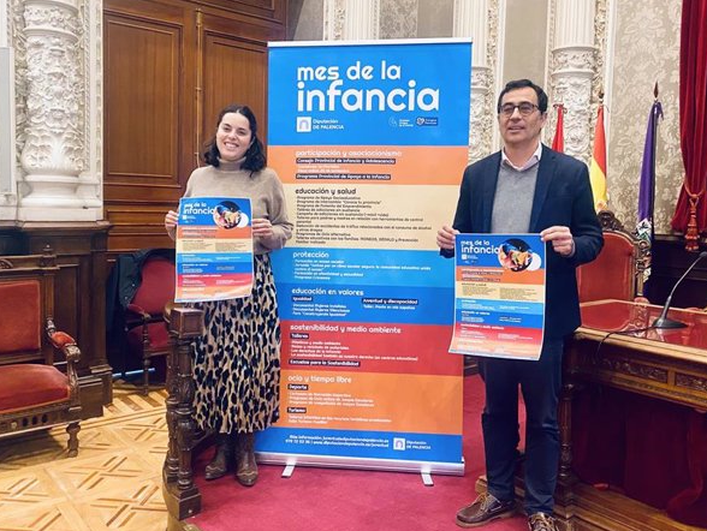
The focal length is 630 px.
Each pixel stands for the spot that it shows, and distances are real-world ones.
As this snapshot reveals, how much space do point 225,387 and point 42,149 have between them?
7.13 feet

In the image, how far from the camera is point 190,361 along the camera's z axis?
7.13ft

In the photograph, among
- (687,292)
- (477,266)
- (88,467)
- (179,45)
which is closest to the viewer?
(477,266)

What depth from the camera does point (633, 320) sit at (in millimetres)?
2447

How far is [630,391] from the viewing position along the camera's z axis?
2109mm

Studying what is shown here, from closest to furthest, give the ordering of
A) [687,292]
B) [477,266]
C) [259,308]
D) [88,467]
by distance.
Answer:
1. [477,266]
2. [259,308]
3. [88,467]
4. [687,292]

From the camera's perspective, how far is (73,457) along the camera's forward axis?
126 inches

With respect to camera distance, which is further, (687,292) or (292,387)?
(687,292)

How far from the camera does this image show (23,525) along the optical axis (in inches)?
98.7

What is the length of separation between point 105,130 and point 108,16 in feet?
2.79

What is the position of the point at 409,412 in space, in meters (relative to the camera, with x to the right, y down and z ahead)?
(0.23, 0.61, 2.59)

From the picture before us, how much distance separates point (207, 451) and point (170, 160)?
296cm

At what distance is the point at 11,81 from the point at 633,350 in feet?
11.5

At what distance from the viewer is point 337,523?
2185 mm

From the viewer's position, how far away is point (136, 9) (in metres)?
4.77

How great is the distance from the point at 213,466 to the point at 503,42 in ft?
12.5

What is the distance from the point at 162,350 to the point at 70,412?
3.44ft

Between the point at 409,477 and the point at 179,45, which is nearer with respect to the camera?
the point at 409,477

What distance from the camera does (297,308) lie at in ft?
8.53

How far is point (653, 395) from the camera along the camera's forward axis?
2.00m

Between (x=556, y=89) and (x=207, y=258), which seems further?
(x=556, y=89)

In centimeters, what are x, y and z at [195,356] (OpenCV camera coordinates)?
(-59, 34, 236)

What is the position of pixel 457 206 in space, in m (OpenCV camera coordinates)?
(0.38, -0.22, 2.31)
